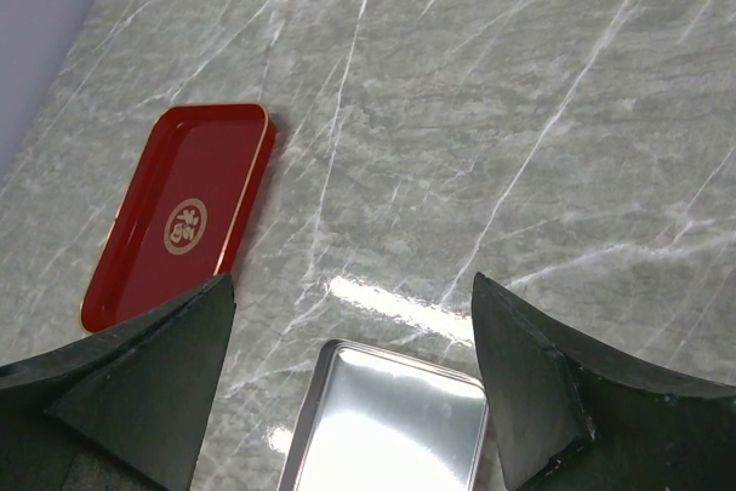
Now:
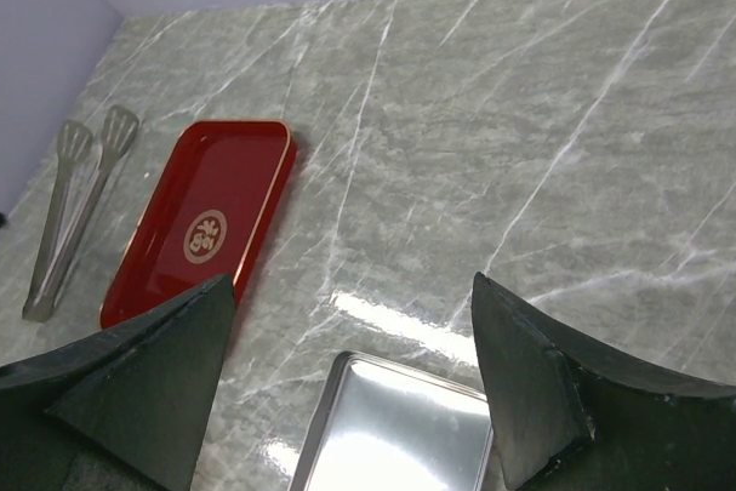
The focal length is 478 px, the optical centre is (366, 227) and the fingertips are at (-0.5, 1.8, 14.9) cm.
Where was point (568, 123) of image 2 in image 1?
[556, 92]
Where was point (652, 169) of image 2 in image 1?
[646, 136]
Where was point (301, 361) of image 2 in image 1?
[288, 352]
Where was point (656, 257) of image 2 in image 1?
[651, 229]
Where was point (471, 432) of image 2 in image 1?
[465, 417]
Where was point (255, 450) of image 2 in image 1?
[244, 444]
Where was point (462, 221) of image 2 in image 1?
[449, 199]
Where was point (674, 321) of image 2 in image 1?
[672, 296]
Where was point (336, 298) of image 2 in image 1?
[321, 285]
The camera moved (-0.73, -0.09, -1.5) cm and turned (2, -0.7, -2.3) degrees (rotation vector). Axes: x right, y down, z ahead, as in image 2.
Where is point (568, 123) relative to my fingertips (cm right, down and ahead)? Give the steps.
Match in image 1: (556, 92)
Lens distortion: small
With the camera's turn undone = (556, 92) rotated by (-2, 0.7, 2.3) degrees = (566, 117)
Disparity in y = 117 - 123 = -6 px, too small to triangulate
Depth ~ 33.1 cm
Right of the camera = (x - centre x) * depth / focal length = (568 - 366) * 33.1 / 478 = 14.0 cm
Down from the camera = (y - centre y) * depth / focal length = (123 - 227) * 33.1 / 478 = -7.2 cm
Offset = (right, down, depth) - fingertips = (14.0, -7.2, 33.1) - (-0.5, 1.8, 14.9) = (14.5, -9.0, 18.2) cm
Would the fingertips close on that exact spot? no
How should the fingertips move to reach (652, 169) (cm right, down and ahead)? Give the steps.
Match in image 1: (646, 136)
Lens distortion: small
With the camera's turn undone = (646, 136) rotated by (-2, 0.7, 2.3) degrees = (655, 164)
Disparity in y = 164 - 169 = -5 px, too small to triangulate
Depth ~ 29.2 cm
Right of the camera ~ 17.7 cm
Down from the camera ~ -3.6 cm
Offset = (right, down, depth) - fingertips = (17.7, -3.6, 29.2) - (-0.5, 1.8, 14.9) = (18.2, -5.4, 14.3) cm
Would the fingertips close on that exact spot? no
